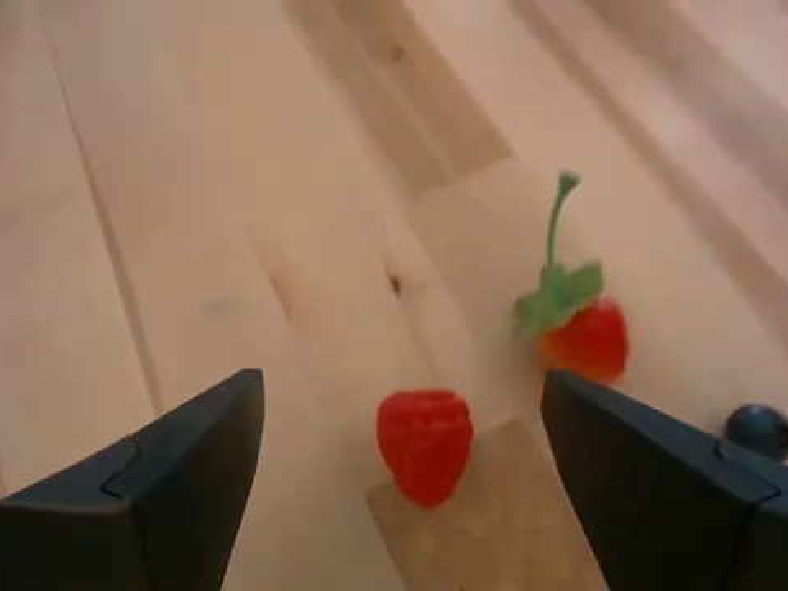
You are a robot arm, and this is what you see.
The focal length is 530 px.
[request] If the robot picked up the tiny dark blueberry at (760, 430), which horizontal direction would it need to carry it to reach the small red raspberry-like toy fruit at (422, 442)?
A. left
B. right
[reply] A.
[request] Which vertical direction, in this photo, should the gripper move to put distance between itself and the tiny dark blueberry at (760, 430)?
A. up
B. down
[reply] A.
